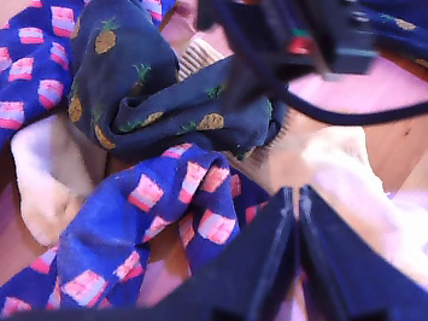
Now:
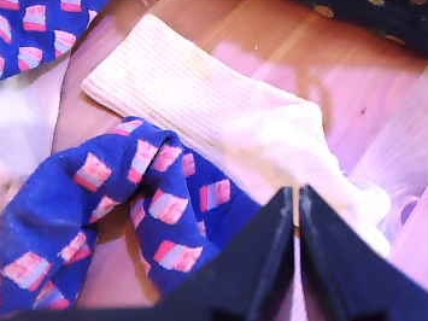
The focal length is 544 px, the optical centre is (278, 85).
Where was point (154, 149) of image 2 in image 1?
[203, 170]
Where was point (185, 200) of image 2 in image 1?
[232, 221]
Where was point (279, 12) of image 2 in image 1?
hidden
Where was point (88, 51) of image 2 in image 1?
hidden
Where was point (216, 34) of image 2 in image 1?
hidden
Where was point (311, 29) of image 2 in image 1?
hidden
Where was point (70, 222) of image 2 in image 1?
[125, 241]
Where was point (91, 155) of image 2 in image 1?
[144, 176]
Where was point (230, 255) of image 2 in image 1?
on the gripper
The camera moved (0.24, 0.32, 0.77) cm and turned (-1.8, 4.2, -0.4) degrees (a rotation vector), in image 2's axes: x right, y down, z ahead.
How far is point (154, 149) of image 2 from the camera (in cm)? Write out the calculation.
Match in image 1: (203, 170)
Lens distortion: small
Without the rotation = (203, 170) rotated by (1.8, -4.2, 0.4) degrees = (162, 153)
Shift in x = 162 - 154 = 8 px, too small to triangulate
Estimated depth ~ 27.8 cm
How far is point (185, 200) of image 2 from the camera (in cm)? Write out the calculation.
Match in image 1: (232, 221)
Lens distortion: small
Without the rotation = (232, 221) rotated by (1.8, -4.2, 0.4) degrees = (191, 204)
Shift in x = 191 - 185 = 6 px, too small to triangulate
Estimated depth ~ 28.0 cm
